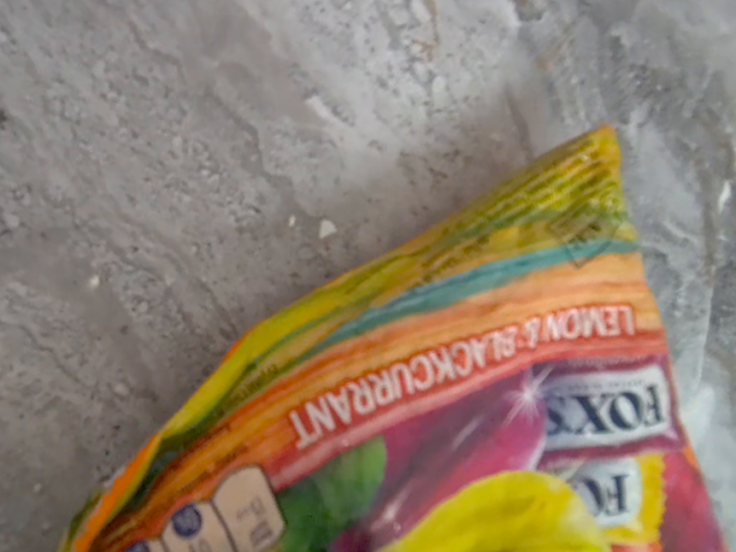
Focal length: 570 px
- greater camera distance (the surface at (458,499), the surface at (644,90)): the surface at (644,90)
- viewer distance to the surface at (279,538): 3 inches
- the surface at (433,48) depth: 5 inches
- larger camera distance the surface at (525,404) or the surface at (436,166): the surface at (436,166)
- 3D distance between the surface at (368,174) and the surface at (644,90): 3 inches
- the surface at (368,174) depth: 5 inches
